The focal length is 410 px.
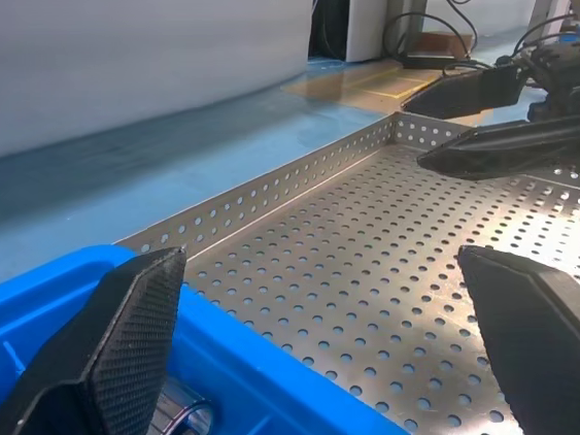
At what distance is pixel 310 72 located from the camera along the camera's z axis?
2.855ft

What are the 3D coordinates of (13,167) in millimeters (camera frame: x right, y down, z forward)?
(-304, -55, 433)

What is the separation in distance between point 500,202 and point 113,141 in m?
0.444

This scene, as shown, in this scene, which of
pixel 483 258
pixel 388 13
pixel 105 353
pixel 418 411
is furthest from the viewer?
pixel 388 13

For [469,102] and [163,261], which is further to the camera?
[469,102]

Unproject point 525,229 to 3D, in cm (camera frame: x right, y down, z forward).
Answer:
(19.7, 1.0, 33.8)

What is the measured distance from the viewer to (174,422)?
0.149m

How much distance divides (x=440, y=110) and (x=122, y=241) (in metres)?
0.226

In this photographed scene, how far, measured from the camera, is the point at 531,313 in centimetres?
7.5

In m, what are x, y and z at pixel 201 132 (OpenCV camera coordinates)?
(-0.118, -0.114, 0.541)

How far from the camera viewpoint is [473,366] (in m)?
0.213

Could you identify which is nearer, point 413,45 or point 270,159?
point 270,159

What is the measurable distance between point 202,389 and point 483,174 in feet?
0.566

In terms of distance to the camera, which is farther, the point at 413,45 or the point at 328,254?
the point at 413,45

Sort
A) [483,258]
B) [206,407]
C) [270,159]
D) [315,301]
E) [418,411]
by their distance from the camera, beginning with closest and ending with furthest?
1. [483,258]
2. [206,407]
3. [418,411]
4. [315,301]
5. [270,159]

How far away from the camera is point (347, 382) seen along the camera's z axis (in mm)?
205

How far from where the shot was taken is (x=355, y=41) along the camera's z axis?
3.080 ft

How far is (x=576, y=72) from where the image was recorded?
20.3 centimetres

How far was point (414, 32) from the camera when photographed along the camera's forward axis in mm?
1023

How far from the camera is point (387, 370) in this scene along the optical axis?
21.1cm

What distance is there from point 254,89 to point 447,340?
0.600 metres

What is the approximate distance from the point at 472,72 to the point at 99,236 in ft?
0.979

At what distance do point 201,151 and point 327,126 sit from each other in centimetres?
18.8
